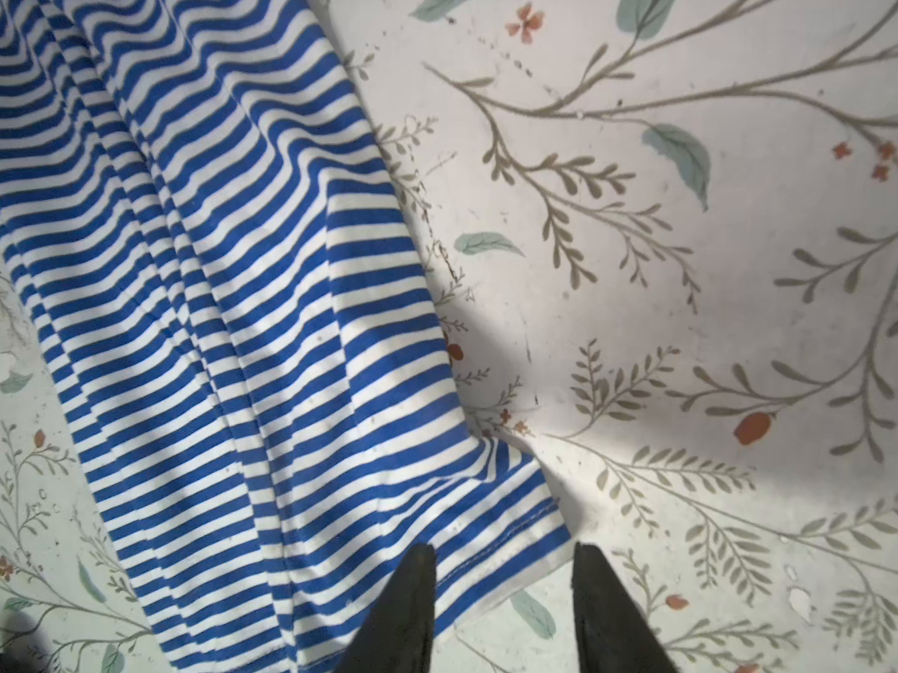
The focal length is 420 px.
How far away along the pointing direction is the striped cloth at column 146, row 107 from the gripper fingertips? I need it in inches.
5 in

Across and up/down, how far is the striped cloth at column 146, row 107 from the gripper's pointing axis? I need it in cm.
left: 14 cm; up: 9 cm

